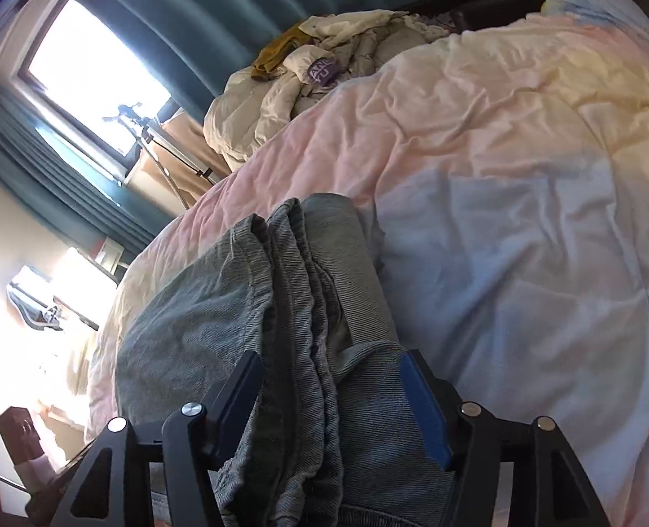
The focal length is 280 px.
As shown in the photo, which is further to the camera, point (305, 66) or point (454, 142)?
point (305, 66)

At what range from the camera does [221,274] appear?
19.4 centimetres

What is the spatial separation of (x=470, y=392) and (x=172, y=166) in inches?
57.69

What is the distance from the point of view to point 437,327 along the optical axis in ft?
0.469

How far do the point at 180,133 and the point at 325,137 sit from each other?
124.9 cm

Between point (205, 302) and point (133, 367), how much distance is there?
124mm

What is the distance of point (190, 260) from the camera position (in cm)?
38.8

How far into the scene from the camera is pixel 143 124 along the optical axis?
0.890 metres

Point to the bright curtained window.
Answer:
[94,78]

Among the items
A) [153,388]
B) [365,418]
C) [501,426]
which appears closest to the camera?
[501,426]

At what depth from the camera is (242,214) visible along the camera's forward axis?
0.358 metres

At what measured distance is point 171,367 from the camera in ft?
0.588

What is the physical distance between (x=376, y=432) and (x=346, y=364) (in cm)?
3.7

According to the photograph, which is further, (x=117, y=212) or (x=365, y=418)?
(x=117, y=212)

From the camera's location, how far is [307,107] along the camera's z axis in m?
0.758

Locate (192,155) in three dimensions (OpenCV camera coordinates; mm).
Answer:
(-596, -496, 1074)

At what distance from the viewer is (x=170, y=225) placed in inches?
19.47

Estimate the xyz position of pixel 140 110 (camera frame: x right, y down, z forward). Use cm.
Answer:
(-76.7, -65.8, 83.0)
